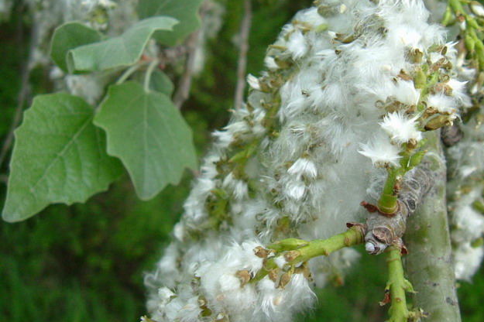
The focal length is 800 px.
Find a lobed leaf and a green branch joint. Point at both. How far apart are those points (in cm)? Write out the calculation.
Lobed leaf: at (145, 137), depth ~ 25.4 cm
Green branch joint: at (308, 249), depth ~ 18.2 cm
Offset in the image plane ~ 5.9 cm
Depth offset = 25.4 - 18.2 = 7.2 cm
Distance = sqrt(offset in the image plane**2 + depth offset**2) = sqrt(5.9**2 + 7.2**2) = 9.3 cm
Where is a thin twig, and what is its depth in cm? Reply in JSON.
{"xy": [244, 42], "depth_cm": 31.7}
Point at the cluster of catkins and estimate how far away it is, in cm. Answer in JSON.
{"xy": [483, 163], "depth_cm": 22.3}
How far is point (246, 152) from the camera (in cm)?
21.0
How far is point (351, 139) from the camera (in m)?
0.199
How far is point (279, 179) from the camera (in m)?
0.200
